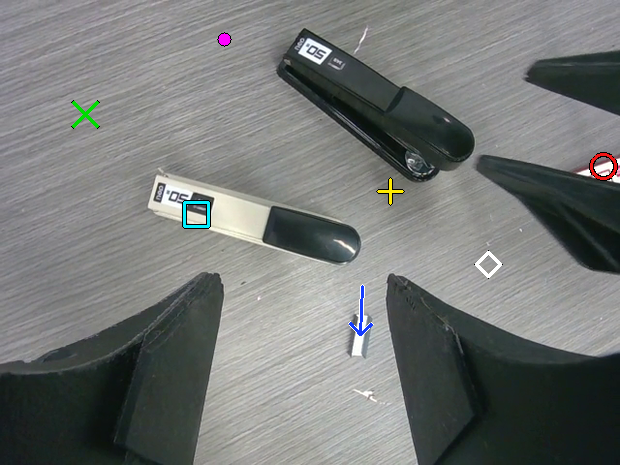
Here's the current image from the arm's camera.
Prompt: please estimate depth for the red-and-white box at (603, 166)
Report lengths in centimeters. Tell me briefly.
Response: About 33.7 cm.

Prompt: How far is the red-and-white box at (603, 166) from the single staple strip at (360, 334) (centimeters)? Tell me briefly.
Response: Approximately 26.4 cm.

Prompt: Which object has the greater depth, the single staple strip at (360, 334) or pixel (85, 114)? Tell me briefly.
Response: Farther: the single staple strip at (360, 334)

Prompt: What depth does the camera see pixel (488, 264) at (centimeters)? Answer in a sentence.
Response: I'd estimate 33.5 cm.

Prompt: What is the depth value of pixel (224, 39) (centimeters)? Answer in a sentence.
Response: Pixel (224, 39) sits about 28.4 cm away.

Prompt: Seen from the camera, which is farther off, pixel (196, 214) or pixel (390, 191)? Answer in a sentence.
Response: That's pixel (390, 191).

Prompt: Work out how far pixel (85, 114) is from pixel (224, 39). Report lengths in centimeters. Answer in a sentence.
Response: The distance is about 11.5 cm.

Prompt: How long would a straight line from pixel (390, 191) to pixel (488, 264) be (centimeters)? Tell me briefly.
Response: 11.3 cm or so.

